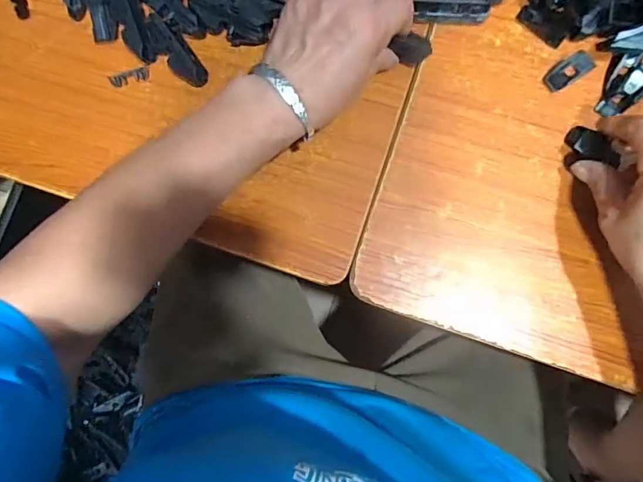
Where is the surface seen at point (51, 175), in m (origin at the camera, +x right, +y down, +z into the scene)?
(-0.237, -0.057, 0.395)

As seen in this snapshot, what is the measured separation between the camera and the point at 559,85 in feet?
1.222

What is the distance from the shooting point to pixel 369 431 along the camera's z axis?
0.347 meters

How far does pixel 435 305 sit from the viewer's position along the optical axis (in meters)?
0.358

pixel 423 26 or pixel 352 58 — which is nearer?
pixel 352 58

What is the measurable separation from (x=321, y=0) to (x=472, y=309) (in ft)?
0.831

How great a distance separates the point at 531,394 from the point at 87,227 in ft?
1.338

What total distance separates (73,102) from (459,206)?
0.354 meters

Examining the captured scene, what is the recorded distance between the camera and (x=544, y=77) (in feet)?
1.230

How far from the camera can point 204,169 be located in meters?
0.292

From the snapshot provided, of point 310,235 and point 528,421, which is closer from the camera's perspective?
point 310,235

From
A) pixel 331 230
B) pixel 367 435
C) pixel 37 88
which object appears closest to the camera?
pixel 367 435

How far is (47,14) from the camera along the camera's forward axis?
0.426 metres

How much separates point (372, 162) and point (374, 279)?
97 mm

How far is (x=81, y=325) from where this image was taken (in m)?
0.273

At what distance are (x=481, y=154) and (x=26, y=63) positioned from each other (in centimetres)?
41.7

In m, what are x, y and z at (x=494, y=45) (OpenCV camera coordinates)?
(0.146, -0.166, 0.381)

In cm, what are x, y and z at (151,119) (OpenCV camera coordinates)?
(-14.7, -10.6, 39.1)

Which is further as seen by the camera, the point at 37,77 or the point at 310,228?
the point at 37,77

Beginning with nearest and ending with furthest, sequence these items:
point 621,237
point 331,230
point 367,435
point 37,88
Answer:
point 621,237 < point 367,435 < point 331,230 < point 37,88

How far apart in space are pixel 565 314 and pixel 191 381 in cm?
32.9

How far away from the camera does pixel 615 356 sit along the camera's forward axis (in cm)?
34.5

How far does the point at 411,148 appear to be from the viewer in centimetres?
37.0
